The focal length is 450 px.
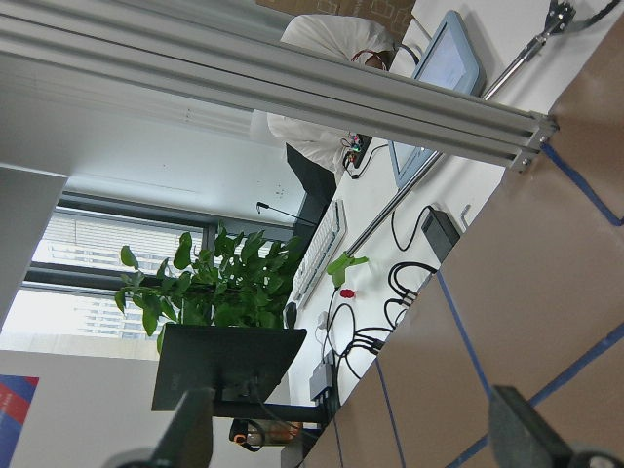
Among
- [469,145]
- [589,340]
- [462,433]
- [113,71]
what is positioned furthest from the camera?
[462,433]

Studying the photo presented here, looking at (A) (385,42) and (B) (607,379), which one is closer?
(B) (607,379)

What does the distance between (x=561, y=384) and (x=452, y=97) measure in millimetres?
307

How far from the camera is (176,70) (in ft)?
1.328

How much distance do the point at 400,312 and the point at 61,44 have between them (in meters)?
0.671

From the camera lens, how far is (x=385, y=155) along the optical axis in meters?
1.090

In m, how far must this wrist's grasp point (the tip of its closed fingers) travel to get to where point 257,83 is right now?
0.334

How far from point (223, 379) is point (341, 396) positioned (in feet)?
0.973

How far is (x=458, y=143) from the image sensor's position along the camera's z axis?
494 millimetres

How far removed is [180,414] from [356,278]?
104.7cm

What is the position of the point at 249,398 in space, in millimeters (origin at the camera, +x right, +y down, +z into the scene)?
(-170, 432, 1191)

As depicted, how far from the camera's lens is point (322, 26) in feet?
4.719

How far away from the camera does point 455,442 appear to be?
0.586 m

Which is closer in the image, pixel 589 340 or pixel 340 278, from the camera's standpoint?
pixel 589 340

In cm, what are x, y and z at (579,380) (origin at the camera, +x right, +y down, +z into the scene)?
(25.2, 13.9, 42.8)

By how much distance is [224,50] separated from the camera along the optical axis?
0.401 metres

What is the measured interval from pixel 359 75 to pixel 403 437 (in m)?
0.553

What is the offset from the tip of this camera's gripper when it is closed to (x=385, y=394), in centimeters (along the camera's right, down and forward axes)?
(11.2, 21.9, 62.1)

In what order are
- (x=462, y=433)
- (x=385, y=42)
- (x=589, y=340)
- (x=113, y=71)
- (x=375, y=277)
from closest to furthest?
(x=113, y=71) < (x=589, y=340) < (x=462, y=433) < (x=375, y=277) < (x=385, y=42)

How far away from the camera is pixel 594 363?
0.416 meters

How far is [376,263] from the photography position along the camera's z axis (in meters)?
1.059

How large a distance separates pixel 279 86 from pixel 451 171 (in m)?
0.482

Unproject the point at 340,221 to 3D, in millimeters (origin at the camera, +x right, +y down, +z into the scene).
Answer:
(76, -35, 1283)

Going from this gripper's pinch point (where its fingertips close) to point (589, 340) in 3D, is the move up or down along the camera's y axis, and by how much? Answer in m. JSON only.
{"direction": "down", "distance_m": 0.043}

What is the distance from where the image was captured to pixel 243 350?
41.45 inches

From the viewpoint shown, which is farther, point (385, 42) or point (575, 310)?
point (385, 42)

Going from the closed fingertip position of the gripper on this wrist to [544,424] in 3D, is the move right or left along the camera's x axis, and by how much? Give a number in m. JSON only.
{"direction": "right", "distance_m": 0.049}
